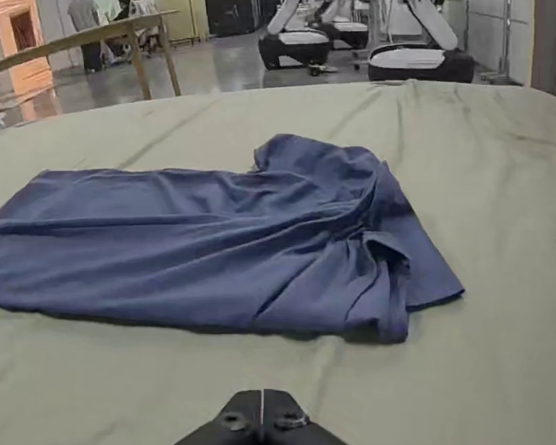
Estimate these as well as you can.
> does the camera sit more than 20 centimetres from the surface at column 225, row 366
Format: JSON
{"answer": true}
